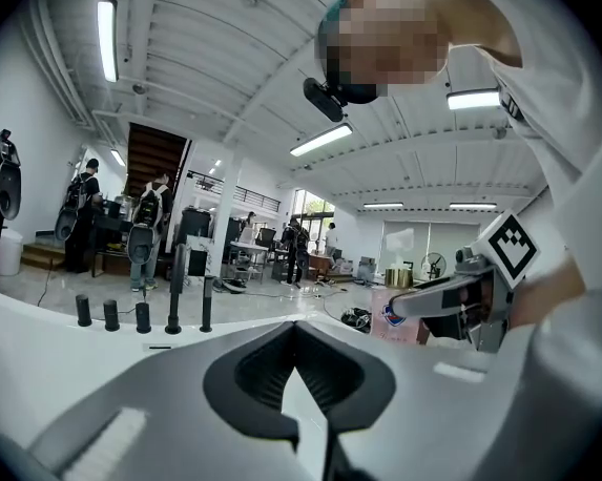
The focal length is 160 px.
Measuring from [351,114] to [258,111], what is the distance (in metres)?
1.444

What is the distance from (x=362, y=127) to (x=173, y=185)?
411.6 cm

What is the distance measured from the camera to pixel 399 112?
64.52 inches

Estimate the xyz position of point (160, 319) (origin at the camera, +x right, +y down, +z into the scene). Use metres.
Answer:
(-1.393, 0.787, 1.133)

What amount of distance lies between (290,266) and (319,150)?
8.954ft

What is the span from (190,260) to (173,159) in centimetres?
250.5

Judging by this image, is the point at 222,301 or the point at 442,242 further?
the point at 442,242

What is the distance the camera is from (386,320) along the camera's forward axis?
0.583 ft

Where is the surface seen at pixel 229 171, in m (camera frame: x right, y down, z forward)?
(-1.466, -1.434, 2.939)

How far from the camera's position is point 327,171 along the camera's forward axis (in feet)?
12.512

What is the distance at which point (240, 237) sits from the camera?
3.658 meters

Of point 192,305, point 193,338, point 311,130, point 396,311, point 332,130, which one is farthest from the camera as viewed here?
point 311,130

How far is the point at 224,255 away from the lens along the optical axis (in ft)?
10.743

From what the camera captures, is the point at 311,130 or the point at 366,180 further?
the point at 366,180

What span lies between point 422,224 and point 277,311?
566.0 centimetres

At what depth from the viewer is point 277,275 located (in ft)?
13.188

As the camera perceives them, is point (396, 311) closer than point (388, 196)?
Yes

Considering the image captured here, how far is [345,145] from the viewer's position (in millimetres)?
2683

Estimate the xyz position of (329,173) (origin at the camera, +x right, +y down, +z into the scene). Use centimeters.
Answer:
(74.6, -174.8, 392.4)

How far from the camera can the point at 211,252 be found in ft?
7.906

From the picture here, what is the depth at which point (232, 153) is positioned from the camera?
116.71 inches

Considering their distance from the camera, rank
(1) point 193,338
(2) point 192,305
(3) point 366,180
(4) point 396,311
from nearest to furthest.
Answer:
(4) point 396,311 → (1) point 193,338 → (2) point 192,305 → (3) point 366,180

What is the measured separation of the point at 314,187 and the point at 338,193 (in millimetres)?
987
